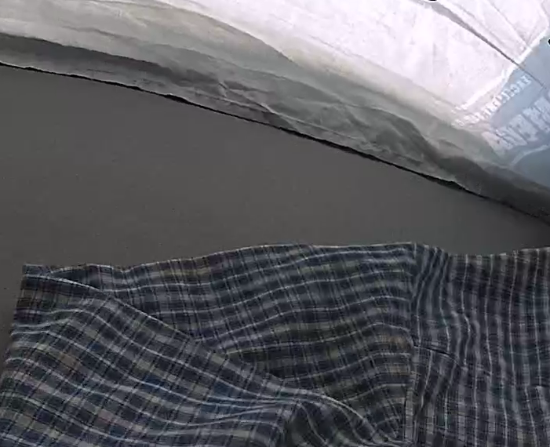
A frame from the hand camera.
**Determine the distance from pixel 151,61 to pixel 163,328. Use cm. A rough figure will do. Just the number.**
29

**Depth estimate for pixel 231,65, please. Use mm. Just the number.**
474

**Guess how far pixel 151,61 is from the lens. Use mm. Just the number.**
467

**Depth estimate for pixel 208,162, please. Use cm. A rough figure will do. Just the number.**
40

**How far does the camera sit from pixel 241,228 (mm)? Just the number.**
357

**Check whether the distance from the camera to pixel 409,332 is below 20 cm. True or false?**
false

